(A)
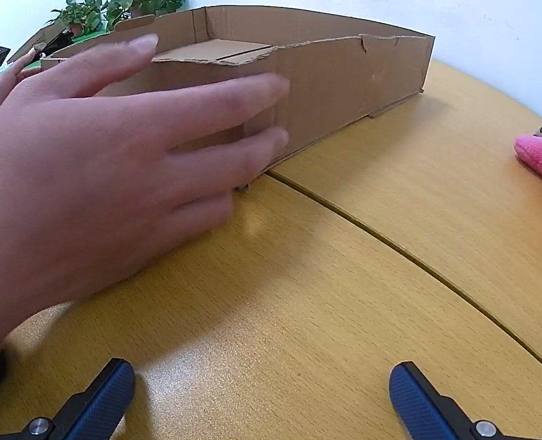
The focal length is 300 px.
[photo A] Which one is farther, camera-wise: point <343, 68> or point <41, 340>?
point <343, 68>
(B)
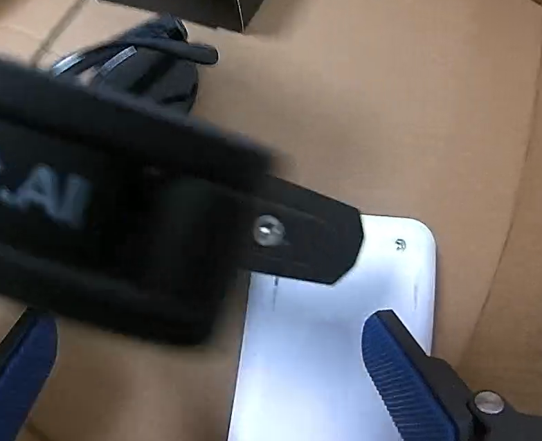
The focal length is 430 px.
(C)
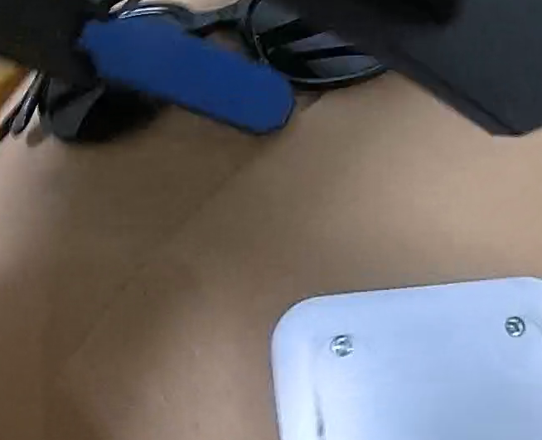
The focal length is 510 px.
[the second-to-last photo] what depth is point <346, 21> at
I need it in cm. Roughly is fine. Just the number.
24
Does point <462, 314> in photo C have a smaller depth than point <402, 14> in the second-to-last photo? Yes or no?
yes
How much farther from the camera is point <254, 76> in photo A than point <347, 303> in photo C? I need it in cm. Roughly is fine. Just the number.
3
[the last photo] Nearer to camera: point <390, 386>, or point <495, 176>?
point <390, 386>
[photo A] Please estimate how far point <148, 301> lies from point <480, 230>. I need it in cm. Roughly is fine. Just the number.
21
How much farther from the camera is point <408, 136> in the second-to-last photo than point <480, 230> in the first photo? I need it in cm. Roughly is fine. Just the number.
5
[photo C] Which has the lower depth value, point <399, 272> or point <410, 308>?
point <410, 308>
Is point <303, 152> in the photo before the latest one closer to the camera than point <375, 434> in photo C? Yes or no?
no
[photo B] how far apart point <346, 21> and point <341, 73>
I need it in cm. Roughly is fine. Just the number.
4
